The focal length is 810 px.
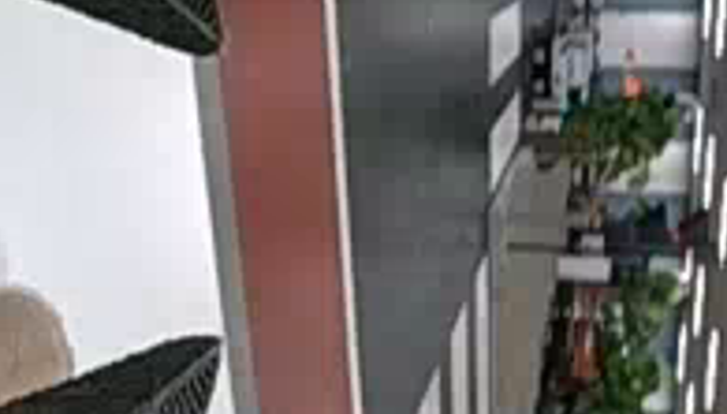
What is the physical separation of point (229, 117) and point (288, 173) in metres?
0.475

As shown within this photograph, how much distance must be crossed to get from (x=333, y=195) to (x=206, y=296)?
111.14 inches

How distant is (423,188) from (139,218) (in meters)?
4.260

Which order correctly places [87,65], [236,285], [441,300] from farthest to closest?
1. [441,300]
2. [236,285]
3. [87,65]

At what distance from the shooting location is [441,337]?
5.293m

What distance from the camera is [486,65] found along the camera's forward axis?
655.8 cm

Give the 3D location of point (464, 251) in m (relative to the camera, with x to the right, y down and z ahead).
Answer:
(0.757, 0.329, 5.941)

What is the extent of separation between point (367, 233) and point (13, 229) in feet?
11.276

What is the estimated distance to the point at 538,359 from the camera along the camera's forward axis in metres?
10.528

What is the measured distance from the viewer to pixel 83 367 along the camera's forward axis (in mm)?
444

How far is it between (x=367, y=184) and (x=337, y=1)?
0.884 metres

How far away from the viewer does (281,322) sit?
9.643ft

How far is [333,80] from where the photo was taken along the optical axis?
10.830ft

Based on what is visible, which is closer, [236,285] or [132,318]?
[132,318]

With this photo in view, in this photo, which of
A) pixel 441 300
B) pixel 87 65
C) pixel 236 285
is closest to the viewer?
pixel 87 65

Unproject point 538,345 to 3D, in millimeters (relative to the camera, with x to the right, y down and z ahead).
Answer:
(2318, 1820, 10449)

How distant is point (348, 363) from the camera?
3.625 m

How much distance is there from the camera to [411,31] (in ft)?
14.195

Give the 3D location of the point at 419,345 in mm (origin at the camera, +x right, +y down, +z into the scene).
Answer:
(342, 804, 4750)

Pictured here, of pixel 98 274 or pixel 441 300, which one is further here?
pixel 441 300

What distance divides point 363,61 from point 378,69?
0.245m

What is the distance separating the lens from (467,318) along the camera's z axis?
19.825 feet
